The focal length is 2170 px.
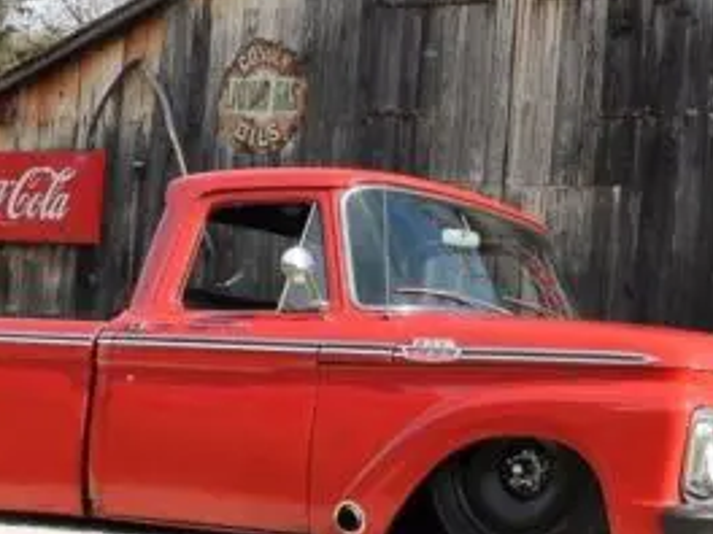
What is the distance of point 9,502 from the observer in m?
10.1

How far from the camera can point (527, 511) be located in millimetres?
8537

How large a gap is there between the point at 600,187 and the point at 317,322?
338 inches

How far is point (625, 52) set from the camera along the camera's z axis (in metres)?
17.4

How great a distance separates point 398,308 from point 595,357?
3.72ft

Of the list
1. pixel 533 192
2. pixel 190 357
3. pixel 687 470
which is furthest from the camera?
pixel 533 192

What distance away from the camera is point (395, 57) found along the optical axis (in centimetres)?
1871

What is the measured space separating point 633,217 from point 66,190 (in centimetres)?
588

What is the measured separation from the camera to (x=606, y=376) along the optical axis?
818cm

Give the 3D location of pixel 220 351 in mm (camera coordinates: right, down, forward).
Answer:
(-579, 361, 9310)

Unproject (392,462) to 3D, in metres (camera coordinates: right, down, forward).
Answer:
(0.15, 0.78, 8.69)

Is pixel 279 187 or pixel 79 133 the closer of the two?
pixel 279 187

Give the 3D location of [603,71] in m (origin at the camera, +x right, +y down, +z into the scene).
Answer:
(2.00, -1.58, 17.45)

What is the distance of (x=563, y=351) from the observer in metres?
8.32

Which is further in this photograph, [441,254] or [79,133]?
[79,133]

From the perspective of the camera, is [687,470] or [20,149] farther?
[20,149]

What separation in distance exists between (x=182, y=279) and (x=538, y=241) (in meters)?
1.75

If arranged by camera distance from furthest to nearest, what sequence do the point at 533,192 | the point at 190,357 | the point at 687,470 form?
the point at 533,192
the point at 190,357
the point at 687,470

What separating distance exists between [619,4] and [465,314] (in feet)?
28.7

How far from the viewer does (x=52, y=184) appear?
20.5 metres

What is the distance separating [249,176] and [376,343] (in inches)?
55.1

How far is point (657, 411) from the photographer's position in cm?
798

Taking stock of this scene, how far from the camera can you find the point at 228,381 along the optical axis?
9.24 meters
